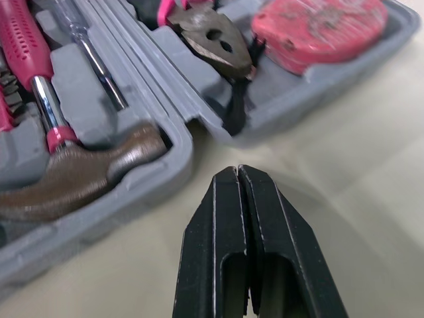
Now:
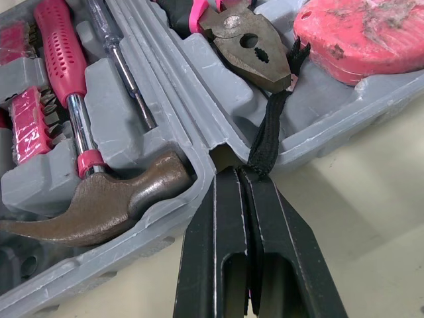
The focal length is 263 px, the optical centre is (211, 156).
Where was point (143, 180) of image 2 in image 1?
[121, 149]
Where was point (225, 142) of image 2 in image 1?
[198, 115]
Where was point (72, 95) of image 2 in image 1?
[36, 76]
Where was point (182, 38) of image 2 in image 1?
[151, 30]
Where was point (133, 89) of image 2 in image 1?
[103, 74]
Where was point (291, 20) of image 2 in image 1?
[248, 22]
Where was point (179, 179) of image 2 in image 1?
[156, 146]
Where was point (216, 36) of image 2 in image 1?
[183, 29]
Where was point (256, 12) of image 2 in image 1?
[219, 12]
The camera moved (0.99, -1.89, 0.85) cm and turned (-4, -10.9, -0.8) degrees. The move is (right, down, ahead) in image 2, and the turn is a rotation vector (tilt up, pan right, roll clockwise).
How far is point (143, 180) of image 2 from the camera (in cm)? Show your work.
In image 1: (121, 149)
Lens distortion: small
With the camera's turn undone = (121, 149) rotated by (4, 10.9, 0.8) degrees = (174, 130)
Parallax in y = 130 - 180 = -50 px
Pixels from centre = 130 - 156 = -26 px
Depth = (focal length * move down - pixels from centre * move ahead) / parallax = (263 * (-1.89) - (-26) * 0.85) / (-50) = (-497.07 - (-22.1)) / (-50) = -474.97 / (-50) = 9.5 cm
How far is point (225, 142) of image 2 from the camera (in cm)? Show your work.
In image 1: (198, 115)
Lens distortion: small
With the camera's turn undone = (198, 115) rotated by (4, 10.9, 0.8) degrees = (249, 96)
Parallax in y = 96 - 142 = -46 px
Pixels from centre = 96 - 156 = -60 px
Depth = (focal length * move down - pixels from centre * move ahead) / parallax = (263 * (-1.89) - (-60) * 0.85) / (-46) = (-497.07 - (-51)) / (-46) = -446.07 / (-46) = 9.7 cm
